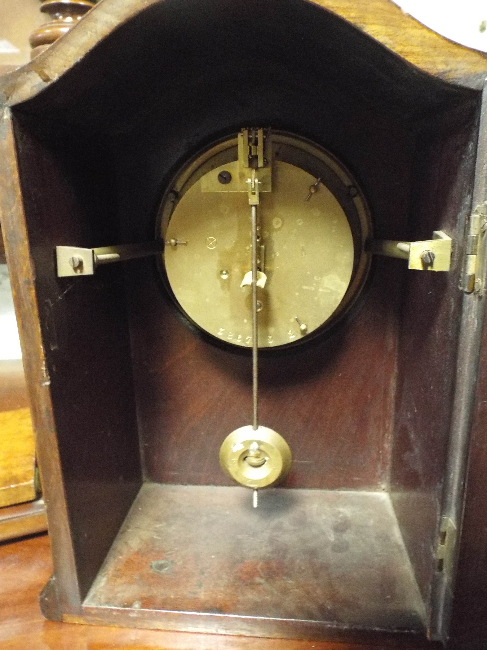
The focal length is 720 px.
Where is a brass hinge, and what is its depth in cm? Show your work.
Position in the image: (446, 546)
Endpoints: (445, 572), (448, 517)
Span in pixels = sqrt((448 - 445)**2 + (572 - 517)**2) = 55 px
True span ~ 2.3 cm
Depth = focal length * true span / span in pixels = 720 * 2.3 / 55 = 30.1 cm
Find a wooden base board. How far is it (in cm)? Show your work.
Position in the image: (257, 564)
Endpoints: (106, 561), (410, 567)
Span in pixels = sqrt((410 - 106)**2 + (567 - 561)**2) = 304 px
True span ~ 14.2 cm
Depth = focal length * true span / span in pixels = 720 * 14.2 / 304 = 33.6 cm
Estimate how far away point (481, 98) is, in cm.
25.5
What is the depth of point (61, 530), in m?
0.307
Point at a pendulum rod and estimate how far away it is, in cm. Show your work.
Position in the image: (254, 330)
Endpoints: (254, 205), (254, 507)
Span in pixels = 507 - 205 = 302 px
True span ~ 13.4 cm
Depth = focal length * true span / span in pixels = 720 * 13.4 / 302 = 31.9 cm
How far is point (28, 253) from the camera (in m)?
0.277
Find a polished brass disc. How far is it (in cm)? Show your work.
Position in the image: (286, 246)
Endpoints: (163, 264), (368, 227)
Span in pixels = sqrt((368 - 163)**2 + (264 - 227)**2) = 208 px
True span ~ 10.1 cm
Depth = focal length * true span / span in pixels = 720 * 10.1 / 208 = 35.0 cm
